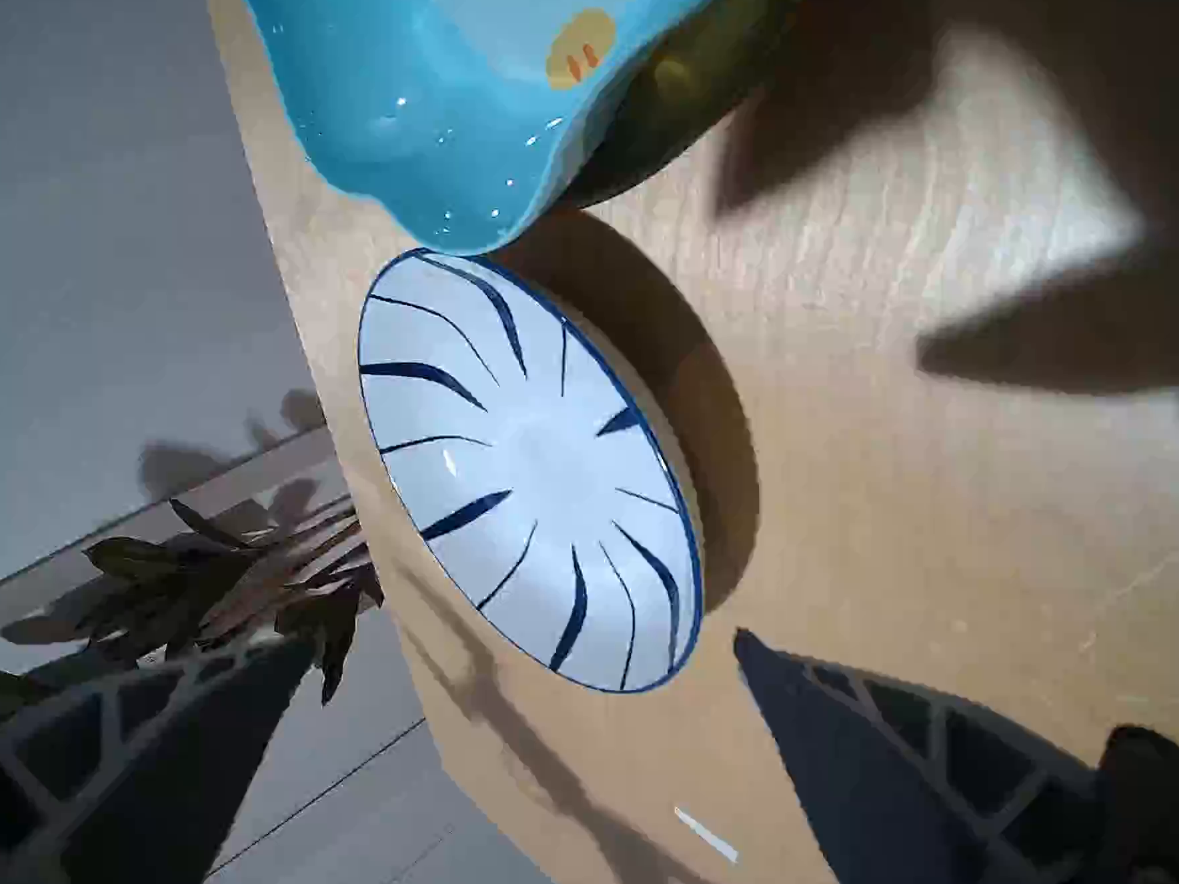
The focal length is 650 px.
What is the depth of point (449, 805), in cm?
245.1
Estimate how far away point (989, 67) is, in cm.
11.3
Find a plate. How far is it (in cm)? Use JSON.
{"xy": [532, 459], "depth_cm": 29.5}
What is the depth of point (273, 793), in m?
2.079
